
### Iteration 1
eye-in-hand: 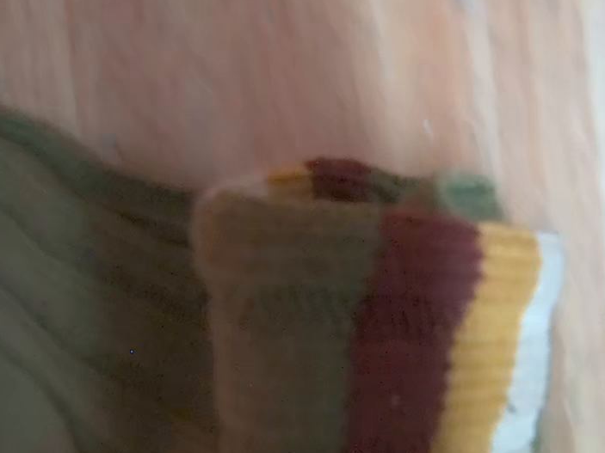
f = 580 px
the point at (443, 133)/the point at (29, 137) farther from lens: point at (29, 137)
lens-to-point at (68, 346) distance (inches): 5
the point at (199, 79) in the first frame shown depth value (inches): 4

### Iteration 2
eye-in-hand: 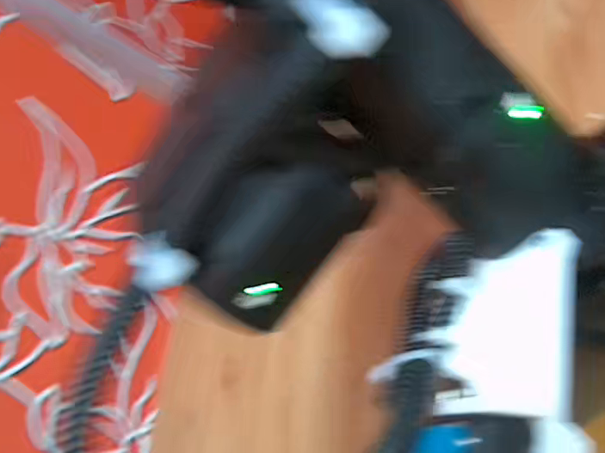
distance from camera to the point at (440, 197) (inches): 8

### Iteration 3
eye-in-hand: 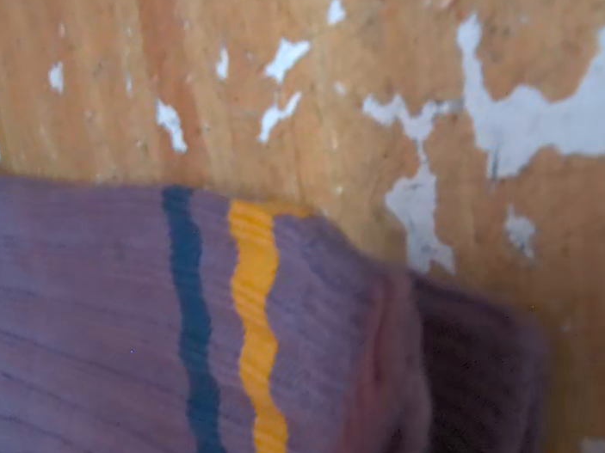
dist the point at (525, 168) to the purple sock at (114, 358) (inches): 4
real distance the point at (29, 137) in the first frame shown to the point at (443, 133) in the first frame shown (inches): 3

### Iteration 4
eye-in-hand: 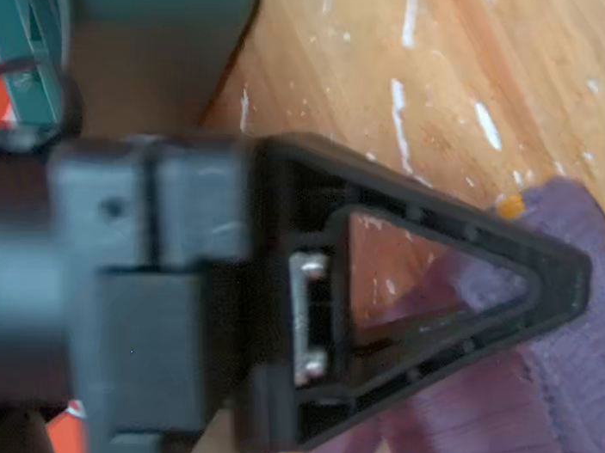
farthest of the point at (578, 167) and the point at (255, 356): point at (578, 167)
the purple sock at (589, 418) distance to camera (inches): 5
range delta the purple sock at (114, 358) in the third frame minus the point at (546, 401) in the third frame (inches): 3

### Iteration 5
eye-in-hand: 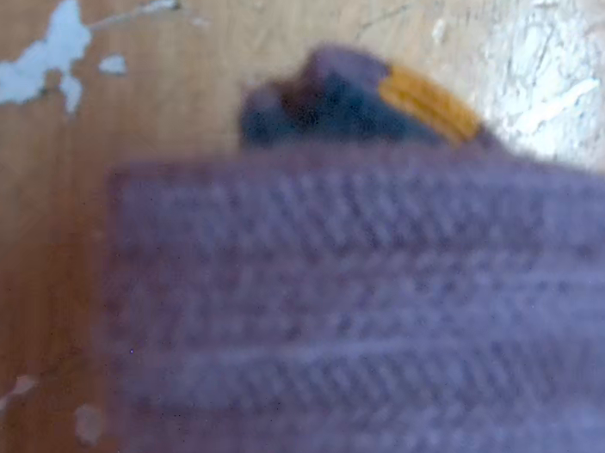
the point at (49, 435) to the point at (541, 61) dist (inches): 4
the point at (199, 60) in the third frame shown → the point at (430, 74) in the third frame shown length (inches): 2
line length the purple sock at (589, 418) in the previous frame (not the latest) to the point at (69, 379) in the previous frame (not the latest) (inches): 5
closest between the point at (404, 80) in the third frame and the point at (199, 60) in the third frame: point at (404, 80) in the third frame
